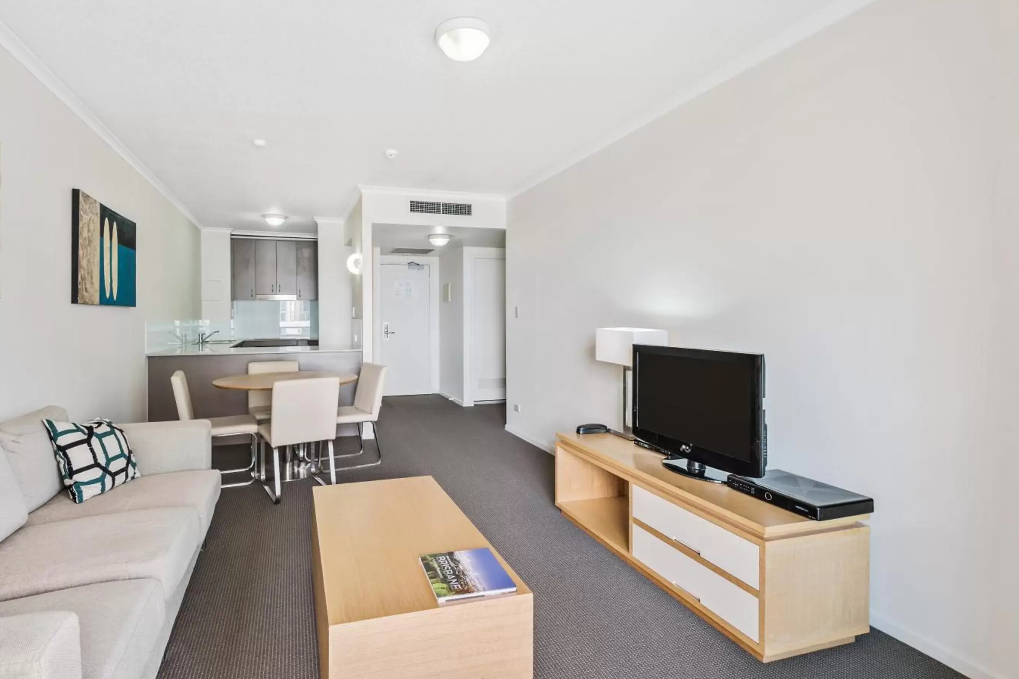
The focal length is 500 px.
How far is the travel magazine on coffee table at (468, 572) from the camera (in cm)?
161.7
